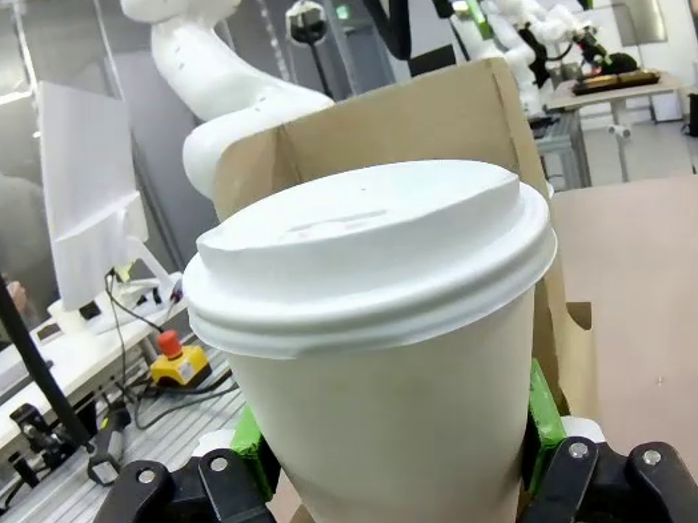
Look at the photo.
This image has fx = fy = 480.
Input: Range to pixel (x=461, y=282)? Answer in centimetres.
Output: ~7 centimetres
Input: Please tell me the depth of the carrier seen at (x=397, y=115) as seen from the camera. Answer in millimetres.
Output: ~155 millimetres
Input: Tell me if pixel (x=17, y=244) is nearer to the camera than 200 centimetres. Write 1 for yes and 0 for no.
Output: 0
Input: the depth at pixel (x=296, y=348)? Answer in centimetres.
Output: ~8 centimetres
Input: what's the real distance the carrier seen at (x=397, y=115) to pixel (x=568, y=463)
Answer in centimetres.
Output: ~12 centimetres
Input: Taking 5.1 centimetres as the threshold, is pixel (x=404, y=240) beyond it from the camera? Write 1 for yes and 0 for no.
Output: 1
